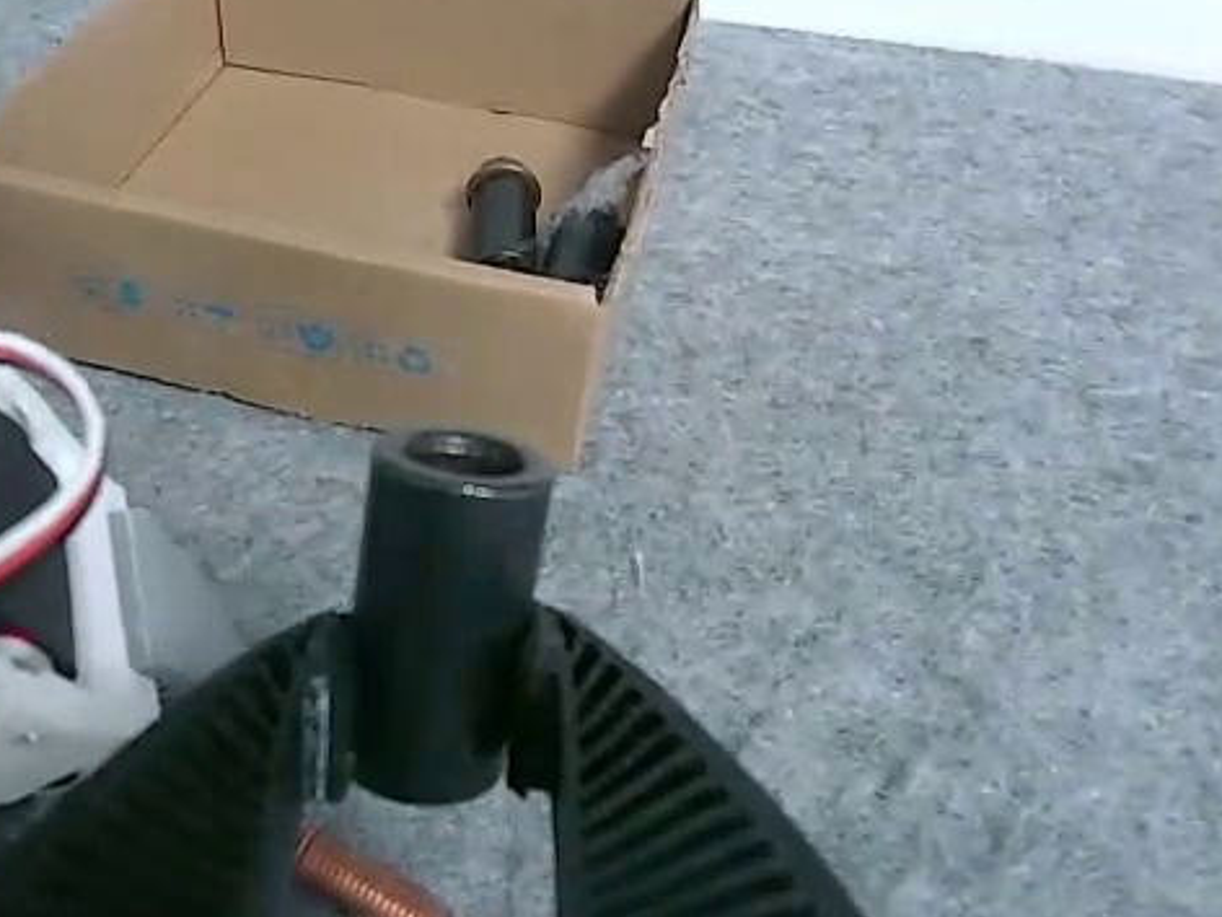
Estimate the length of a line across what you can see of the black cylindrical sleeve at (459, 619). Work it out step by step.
Physical span ≈ 1.9 cm
Edges: (353, 604), (528, 630)
Span in the image = sqrt((528 - 353)^2 + (630 - 604)^2) = 177 px
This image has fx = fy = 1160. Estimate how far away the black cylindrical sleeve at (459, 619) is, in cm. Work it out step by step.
Depth = focal length * physical span / span in the image = 1160 * 1.9 / 177 = 12.5 cm
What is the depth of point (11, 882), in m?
0.082
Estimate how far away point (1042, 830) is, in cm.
20.7
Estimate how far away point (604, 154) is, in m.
0.358
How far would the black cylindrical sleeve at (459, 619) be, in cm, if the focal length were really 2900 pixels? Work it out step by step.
Depth = focal length * physical span / span in the image = 2900 * 1.9 / 177 = 31.1 cm
